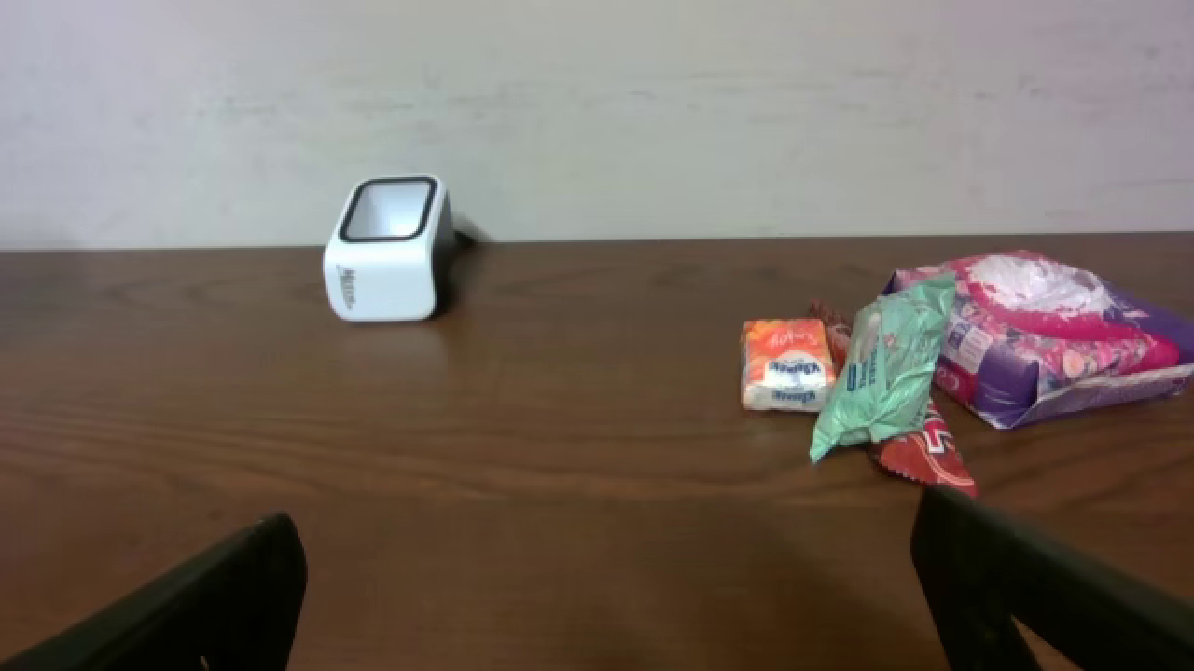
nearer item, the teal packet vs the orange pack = the teal packet
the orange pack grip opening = 5.3 cm
